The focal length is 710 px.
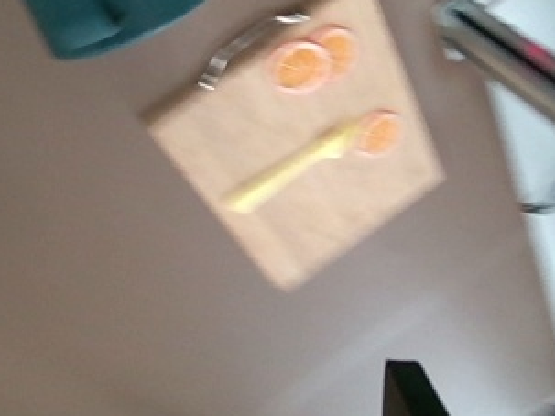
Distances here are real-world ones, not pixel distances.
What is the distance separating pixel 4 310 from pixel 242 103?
31.5 cm

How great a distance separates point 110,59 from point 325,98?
0.736ft

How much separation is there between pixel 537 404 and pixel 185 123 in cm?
128.1

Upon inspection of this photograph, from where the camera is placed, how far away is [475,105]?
0.848 m

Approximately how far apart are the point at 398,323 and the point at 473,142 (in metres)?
0.330

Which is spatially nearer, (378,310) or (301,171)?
(301,171)

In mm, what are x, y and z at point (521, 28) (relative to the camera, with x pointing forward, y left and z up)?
(800, -272, 202)

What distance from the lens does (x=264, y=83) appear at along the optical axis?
649 millimetres

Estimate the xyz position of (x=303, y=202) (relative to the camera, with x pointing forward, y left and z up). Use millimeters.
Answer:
(788, -27, 7)

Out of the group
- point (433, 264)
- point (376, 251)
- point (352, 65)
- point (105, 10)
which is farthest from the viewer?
point (433, 264)

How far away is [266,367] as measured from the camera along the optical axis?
1.003 metres

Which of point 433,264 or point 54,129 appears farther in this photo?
point 433,264

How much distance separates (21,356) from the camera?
757 mm

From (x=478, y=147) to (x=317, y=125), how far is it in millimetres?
283

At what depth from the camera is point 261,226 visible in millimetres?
780

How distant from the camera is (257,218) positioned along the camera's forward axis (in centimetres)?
77.2

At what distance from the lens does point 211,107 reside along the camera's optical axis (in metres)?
0.639

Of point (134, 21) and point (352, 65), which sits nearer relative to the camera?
point (134, 21)

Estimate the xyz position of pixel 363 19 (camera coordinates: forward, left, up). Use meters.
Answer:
(0.658, -0.080, 0.177)

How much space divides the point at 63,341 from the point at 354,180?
1.200 feet

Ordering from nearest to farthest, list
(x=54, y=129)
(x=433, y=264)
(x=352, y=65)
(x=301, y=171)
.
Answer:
1. (x=54, y=129)
2. (x=352, y=65)
3. (x=301, y=171)
4. (x=433, y=264)

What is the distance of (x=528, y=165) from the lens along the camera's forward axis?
987mm

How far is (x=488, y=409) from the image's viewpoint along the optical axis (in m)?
1.504
